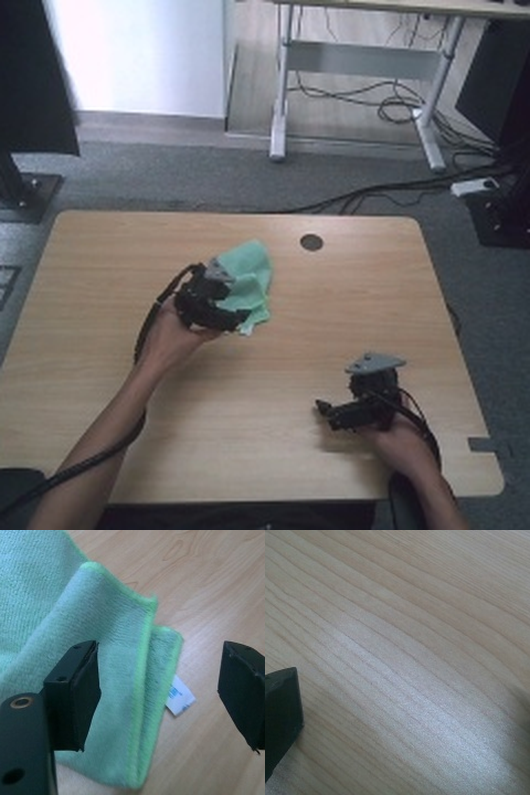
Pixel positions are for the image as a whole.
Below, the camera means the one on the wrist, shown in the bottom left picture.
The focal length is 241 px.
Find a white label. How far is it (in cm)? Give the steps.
Pixel: (181, 698)
Edge pixels: (165, 704), (187, 687)
Apparent size = sqrt((187 - 165)**2 + (704 - 687)**2) = 28 px
True size ~ 2.0 cm
Distance from the camera = focal length * true size / apparent size = 241 * 2.0 / 28 = 17.2 cm
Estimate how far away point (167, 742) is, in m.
0.16
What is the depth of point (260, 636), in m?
0.19
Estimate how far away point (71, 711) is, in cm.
7.9
